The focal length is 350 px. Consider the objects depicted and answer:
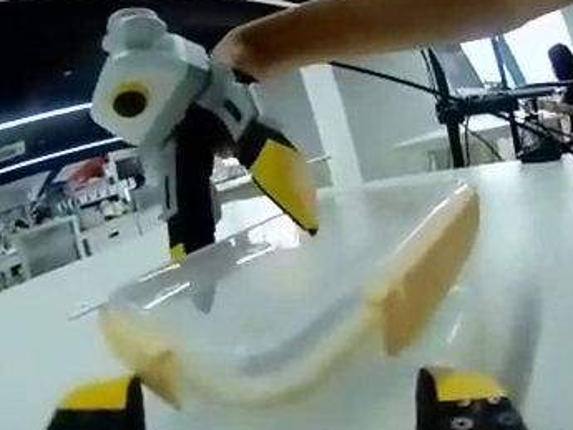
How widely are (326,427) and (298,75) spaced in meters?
4.827

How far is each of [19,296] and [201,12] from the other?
3895 mm

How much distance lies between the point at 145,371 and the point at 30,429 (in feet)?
0.583

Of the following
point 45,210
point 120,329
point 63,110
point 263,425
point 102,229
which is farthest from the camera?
point 45,210

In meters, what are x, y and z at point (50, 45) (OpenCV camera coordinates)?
(-2.427, -1.768, 2.733)

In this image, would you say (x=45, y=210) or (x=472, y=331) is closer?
(x=472, y=331)

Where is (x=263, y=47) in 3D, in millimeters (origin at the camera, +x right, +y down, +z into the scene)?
(-19, -142, 274)

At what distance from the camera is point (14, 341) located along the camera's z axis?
35.3cm

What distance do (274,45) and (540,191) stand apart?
37.4 centimetres

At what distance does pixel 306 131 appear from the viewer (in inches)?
185.51

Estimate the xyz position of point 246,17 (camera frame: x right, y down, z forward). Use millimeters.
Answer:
(-503, -2585, 4073)

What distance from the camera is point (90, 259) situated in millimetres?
894

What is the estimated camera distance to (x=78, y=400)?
0.080 meters

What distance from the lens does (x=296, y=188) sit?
193 millimetres

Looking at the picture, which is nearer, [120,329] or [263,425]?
[120,329]

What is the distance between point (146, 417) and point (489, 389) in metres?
0.185

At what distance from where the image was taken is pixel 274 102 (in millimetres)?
4922

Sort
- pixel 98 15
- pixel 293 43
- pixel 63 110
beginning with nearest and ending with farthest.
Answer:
pixel 293 43, pixel 98 15, pixel 63 110

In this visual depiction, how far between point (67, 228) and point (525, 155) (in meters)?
2.258

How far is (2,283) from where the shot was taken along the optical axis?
1703mm

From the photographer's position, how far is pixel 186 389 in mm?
91

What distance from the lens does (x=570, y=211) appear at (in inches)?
10.91
